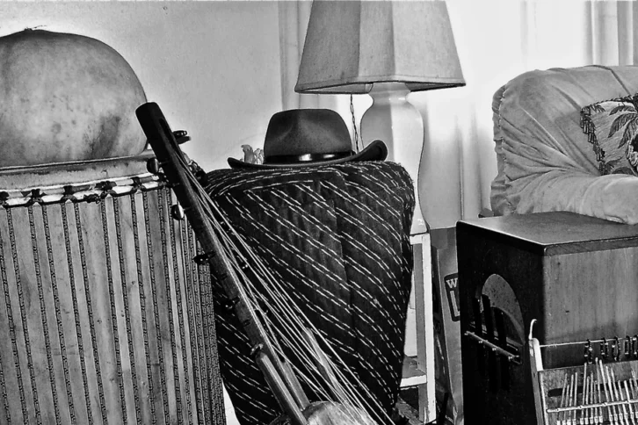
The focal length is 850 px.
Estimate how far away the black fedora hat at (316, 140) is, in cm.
163.5
